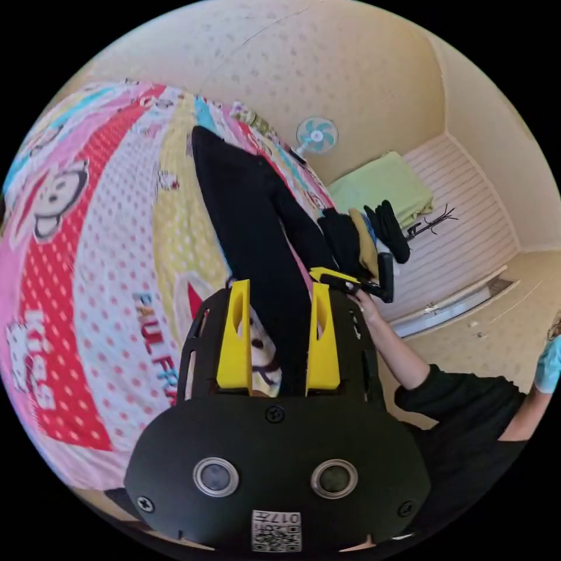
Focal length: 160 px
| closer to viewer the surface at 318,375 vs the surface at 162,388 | the surface at 318,375 |
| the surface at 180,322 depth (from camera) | 181mm |
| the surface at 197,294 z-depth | 215mm |
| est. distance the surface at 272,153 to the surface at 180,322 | 1054mm |
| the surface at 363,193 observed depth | 1746mm |
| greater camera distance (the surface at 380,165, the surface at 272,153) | the surface at 380,165 |
